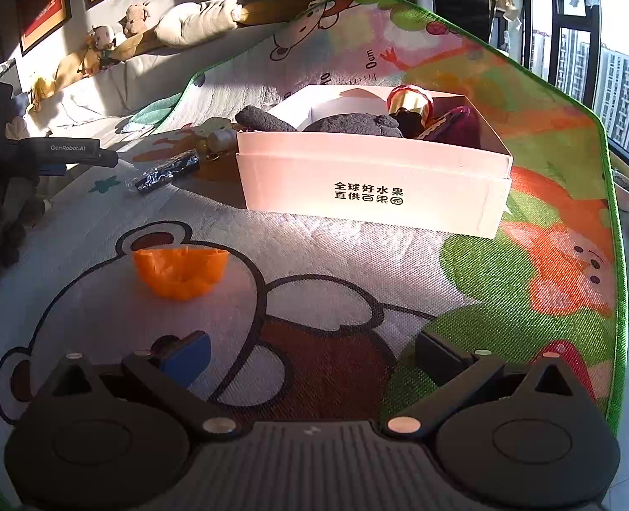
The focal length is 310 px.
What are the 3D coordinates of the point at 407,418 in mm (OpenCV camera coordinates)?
(20, 34, 58)

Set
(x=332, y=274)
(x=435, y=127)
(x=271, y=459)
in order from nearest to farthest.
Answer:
(x=271, y=459) → (x=332, y=274) → (x=435, y=127)

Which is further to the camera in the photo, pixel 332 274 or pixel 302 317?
pixel 332 274

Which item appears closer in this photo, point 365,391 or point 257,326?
point 365,391

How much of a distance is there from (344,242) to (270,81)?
0.62m

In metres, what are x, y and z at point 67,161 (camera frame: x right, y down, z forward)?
(-0.214, -0.083, 0.201)

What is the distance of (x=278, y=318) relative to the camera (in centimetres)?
17.3

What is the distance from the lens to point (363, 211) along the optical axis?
8.97 inches

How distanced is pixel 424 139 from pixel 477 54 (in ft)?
1.10

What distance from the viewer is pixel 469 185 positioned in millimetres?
191

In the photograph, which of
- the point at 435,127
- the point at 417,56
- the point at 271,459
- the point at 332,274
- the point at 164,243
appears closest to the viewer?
the point at 271,459

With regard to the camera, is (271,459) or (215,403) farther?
(215,403)

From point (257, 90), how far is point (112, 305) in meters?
0.67

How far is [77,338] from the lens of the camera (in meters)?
0.16

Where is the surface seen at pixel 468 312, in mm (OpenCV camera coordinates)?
(90, 33, 166)

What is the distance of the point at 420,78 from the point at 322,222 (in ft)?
1.37

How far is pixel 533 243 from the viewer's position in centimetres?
20.6

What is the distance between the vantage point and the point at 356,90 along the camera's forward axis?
0.34 metres

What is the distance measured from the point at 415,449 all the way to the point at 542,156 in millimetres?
409

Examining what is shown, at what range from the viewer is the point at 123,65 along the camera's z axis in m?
1.17

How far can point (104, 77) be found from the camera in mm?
1220

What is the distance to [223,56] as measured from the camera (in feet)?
3.60

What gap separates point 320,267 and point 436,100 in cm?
26.4
